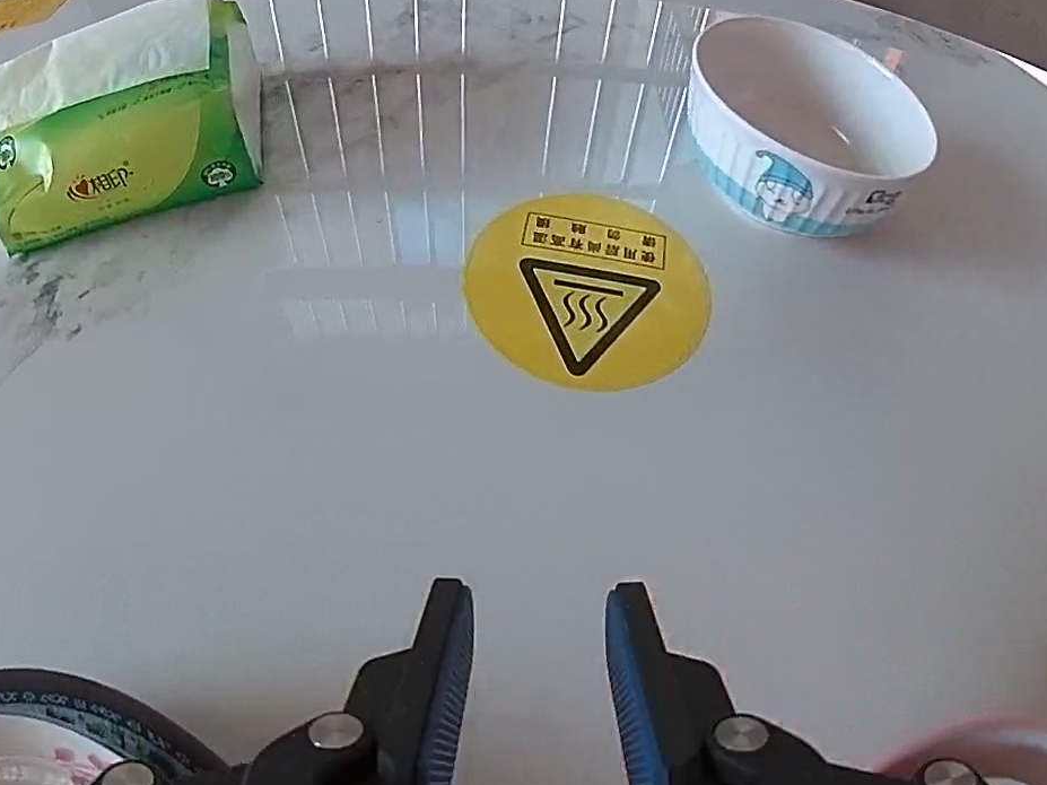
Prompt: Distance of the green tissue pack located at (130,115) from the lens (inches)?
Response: It's roughly 9.0 inches from the lens.

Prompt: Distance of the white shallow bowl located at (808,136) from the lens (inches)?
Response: It's roughly 12.3 inches from the lens.

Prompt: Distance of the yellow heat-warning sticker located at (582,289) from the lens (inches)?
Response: It's roughly 10.6 inches from the lens.

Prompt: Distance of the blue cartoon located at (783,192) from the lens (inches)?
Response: It's roughly 9.8 inches from the lens.

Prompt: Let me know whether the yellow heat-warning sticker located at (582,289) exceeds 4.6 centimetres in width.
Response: yes

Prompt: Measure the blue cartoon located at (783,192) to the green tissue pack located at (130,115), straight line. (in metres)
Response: They're about 0.265 metres apart.

